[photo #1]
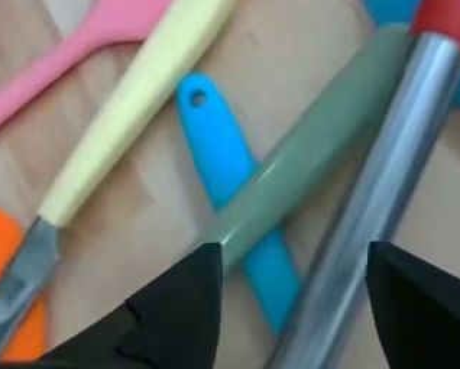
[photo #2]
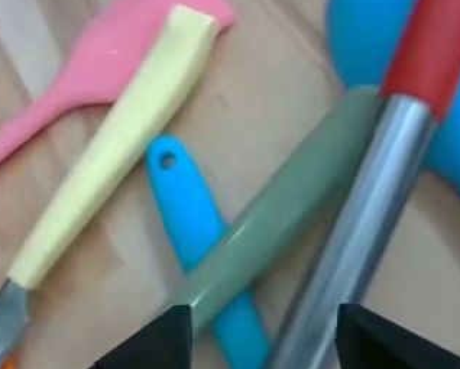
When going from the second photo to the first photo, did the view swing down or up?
down
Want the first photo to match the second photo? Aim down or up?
up
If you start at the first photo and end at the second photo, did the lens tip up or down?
up
